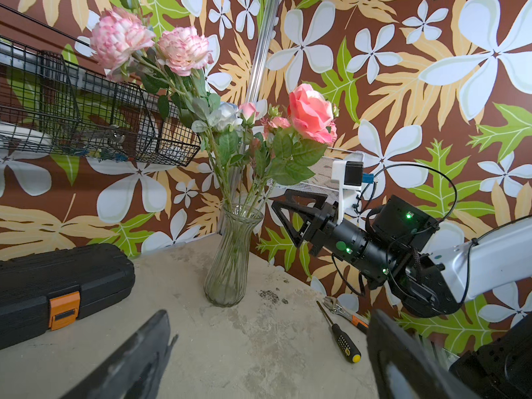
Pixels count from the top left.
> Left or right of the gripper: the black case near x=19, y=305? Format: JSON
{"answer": "left"}
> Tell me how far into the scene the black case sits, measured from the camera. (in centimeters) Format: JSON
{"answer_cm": 32.1}
